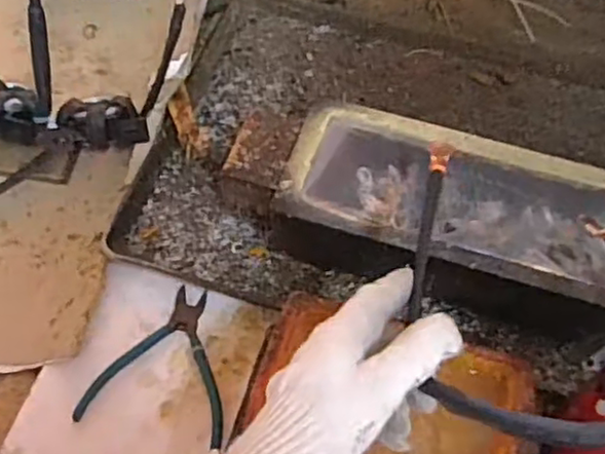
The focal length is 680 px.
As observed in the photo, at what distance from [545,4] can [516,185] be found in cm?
41.4

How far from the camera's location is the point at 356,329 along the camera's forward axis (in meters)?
0.39

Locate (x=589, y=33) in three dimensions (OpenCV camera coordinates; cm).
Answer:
(37.0, -25.0, 89.2)

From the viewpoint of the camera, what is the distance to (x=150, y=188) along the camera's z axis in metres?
0.68

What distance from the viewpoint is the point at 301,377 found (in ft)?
1.17

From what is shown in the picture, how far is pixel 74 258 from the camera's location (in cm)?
65.9

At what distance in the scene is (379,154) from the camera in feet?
2.05

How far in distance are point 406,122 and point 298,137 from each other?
0.10 meters

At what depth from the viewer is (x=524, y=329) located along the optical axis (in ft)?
2.02

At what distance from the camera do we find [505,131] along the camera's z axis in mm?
753

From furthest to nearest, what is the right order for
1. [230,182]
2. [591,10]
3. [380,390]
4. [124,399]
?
1. [591,10]
2. [230,182]
3. [124,399]
4. [380,390]

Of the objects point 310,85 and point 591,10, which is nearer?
point 310,85

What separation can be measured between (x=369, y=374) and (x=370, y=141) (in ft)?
1.06

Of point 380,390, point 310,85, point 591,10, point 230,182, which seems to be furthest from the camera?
point 591,10

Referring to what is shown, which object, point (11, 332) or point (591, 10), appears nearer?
point (11, 332)

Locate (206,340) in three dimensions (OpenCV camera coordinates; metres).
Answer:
(-0.085, 0.101, 0.606)

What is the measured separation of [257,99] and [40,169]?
0.24m

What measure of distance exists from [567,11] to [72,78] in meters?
0.64

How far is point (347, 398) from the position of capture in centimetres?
34.5

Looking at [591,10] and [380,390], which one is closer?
[380,390]

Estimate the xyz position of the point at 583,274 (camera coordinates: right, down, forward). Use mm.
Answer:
(229, 39, 564)

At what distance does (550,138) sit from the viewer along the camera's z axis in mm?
748

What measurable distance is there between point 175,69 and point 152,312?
25.8 cm
